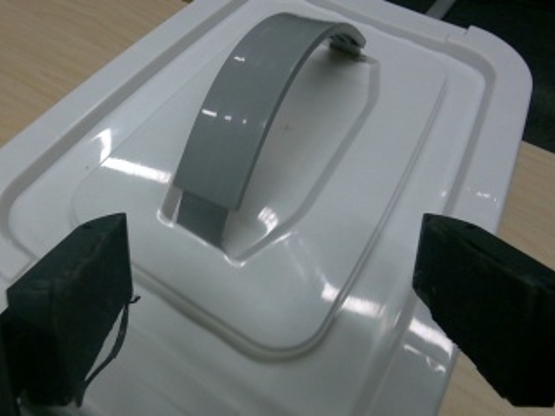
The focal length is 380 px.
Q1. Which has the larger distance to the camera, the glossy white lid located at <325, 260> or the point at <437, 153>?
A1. point at <437, 153>

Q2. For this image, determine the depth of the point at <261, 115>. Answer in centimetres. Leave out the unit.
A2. 17.0

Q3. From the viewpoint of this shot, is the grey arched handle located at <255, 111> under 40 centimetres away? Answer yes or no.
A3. Yes

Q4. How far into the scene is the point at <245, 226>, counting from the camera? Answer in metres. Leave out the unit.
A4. 0.202

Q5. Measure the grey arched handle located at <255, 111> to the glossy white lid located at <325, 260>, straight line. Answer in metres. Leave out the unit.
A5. 0.087

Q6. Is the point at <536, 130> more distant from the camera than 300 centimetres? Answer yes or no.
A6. No

